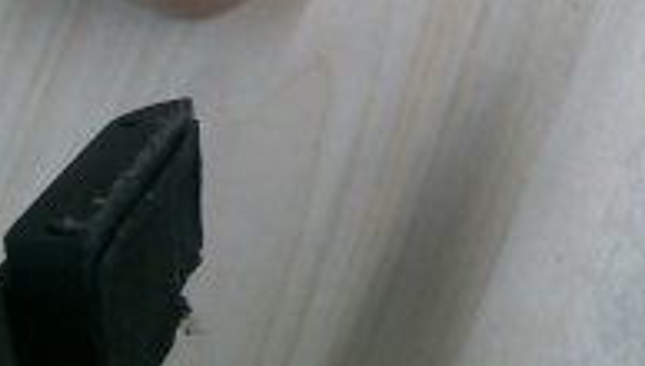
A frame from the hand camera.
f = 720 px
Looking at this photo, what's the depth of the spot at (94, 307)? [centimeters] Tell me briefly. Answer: The spot at (94, 307) is at a depth of 7.0 cm.
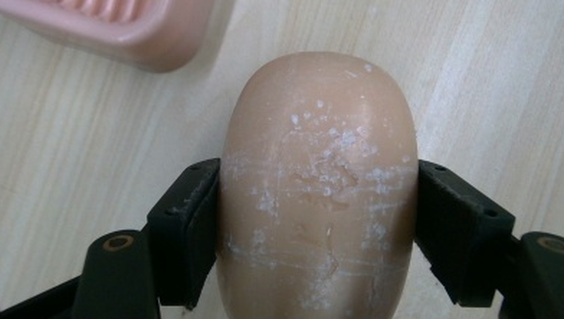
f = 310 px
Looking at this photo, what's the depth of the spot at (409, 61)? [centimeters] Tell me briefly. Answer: The spot at (409, 61) is at a depth of 13.9 cm.
